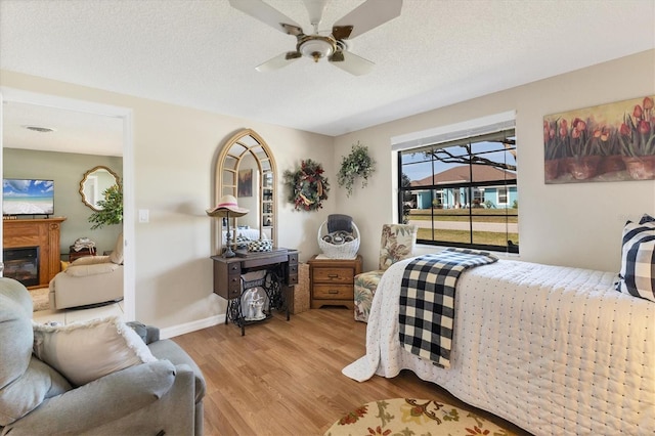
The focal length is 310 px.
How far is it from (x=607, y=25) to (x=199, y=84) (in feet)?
9.48

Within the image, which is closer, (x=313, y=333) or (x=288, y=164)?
(x=313, y=333)

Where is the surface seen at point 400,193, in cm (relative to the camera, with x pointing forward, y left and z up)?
(392, -93, 31)

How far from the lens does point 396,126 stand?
377 cm

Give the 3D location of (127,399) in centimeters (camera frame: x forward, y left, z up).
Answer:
(110, 71, -65)

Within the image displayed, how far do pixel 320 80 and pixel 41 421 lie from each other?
2555 mm

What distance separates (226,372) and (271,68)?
2.21 meters

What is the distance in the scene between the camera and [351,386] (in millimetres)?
2154

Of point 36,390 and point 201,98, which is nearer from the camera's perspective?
point 36,390

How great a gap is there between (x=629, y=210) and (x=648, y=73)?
3.17 ft

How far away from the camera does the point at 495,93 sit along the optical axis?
2912 mm

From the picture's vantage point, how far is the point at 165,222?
307 centimetres

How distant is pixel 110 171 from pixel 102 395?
5980 millimetres

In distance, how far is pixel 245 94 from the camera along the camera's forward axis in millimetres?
2875

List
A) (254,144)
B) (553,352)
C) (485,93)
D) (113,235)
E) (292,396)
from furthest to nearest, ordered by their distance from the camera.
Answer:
(113,235) → (254,144) → (485,93) → (292,396) → (553,352)

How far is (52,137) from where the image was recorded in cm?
439

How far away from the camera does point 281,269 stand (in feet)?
11.8

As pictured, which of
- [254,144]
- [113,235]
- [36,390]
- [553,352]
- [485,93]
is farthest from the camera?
[113,235]

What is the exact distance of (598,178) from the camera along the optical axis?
2363 millimetres

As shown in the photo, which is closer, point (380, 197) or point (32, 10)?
point (32, 10)

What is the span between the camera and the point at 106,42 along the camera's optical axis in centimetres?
197

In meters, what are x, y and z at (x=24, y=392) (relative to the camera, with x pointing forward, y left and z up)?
(0.99, 0.97, -0.56)

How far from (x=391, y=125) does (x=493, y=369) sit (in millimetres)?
2890
